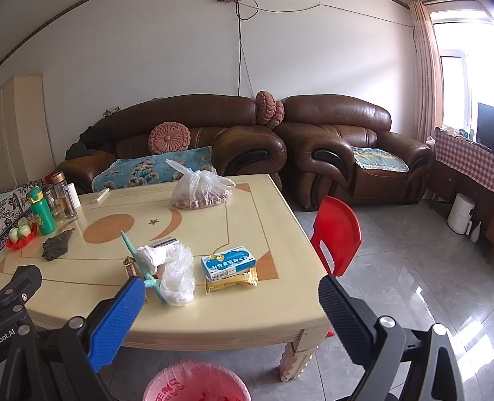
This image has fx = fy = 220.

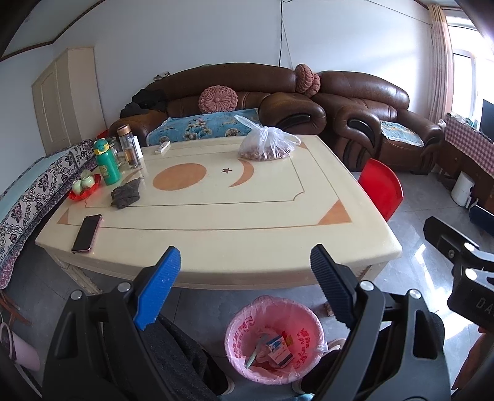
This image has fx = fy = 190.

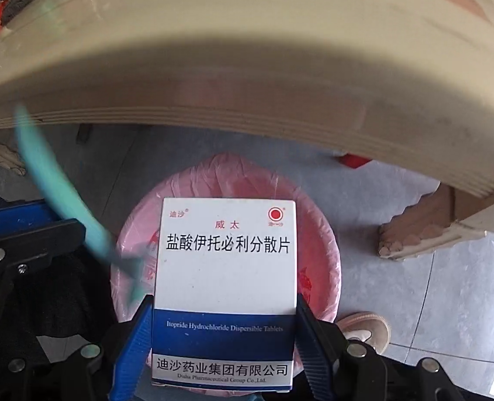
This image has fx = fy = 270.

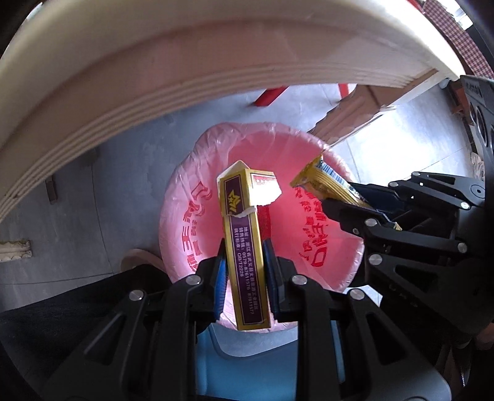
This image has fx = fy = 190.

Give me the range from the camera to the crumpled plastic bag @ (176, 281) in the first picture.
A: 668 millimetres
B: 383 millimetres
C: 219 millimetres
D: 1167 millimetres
B
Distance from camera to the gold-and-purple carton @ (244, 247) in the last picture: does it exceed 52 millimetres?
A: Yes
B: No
A
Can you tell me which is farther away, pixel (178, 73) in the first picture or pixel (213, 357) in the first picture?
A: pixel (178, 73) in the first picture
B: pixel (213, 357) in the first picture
A
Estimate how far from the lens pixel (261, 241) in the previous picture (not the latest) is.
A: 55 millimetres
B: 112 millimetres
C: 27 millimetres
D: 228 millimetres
B
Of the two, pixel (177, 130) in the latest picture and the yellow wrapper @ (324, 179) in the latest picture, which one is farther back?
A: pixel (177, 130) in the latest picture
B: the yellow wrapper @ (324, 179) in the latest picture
A
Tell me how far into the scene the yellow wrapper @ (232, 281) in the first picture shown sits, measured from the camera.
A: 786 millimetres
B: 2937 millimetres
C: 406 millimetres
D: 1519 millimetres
C
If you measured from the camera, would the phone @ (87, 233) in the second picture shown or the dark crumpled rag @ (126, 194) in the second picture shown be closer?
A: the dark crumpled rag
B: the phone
B
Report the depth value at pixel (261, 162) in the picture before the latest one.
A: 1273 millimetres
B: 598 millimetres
B
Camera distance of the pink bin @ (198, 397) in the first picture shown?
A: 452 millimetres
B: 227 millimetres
A
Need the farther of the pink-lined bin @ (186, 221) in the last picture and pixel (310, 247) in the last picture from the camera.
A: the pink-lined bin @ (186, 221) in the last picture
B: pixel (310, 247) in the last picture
B
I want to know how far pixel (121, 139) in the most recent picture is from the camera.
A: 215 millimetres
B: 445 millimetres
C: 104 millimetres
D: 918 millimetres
B
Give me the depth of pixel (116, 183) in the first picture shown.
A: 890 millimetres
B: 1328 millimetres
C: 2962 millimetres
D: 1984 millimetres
B
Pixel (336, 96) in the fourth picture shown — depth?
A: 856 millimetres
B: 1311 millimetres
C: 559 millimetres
C
